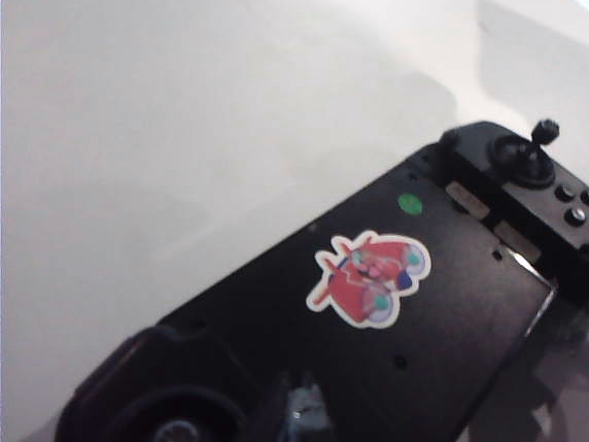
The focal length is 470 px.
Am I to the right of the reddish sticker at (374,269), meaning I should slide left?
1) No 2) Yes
1) No
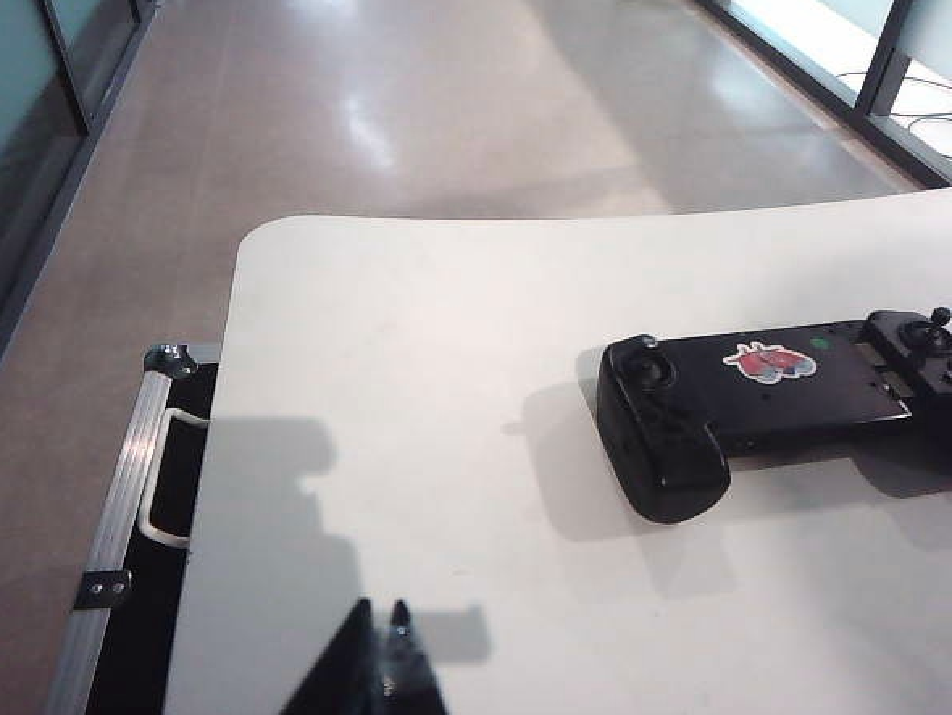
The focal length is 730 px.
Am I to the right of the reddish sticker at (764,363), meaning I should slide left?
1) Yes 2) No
2) No
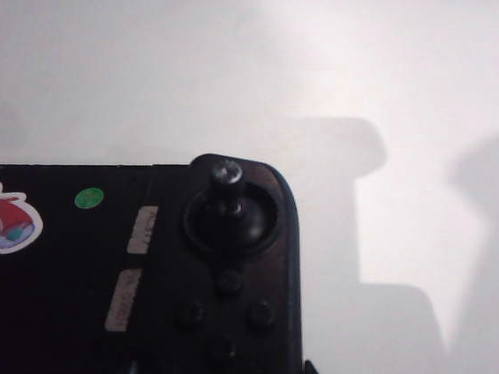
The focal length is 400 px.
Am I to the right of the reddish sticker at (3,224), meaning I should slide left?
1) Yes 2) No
1) Yes
